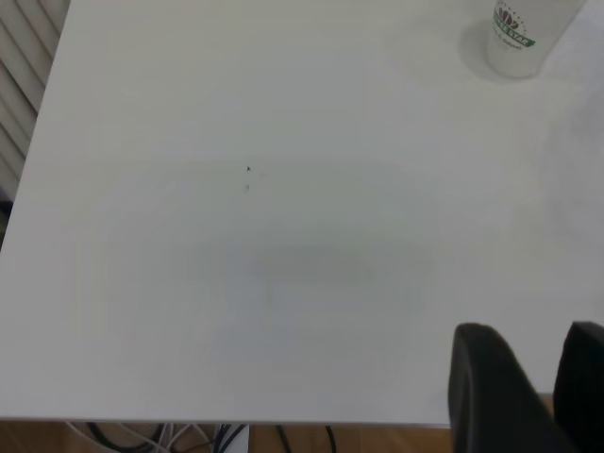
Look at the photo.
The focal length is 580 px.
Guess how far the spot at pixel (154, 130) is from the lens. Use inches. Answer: 22.9 inches.
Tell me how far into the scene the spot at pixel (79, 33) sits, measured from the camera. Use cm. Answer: 64.2 centimeters.
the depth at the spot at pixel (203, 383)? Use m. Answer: 0.469 meters.
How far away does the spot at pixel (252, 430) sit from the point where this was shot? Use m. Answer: 1.244 meters.
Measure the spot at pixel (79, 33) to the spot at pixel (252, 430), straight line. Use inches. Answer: 35.1 inches.
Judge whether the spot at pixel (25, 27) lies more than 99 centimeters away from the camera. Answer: No.
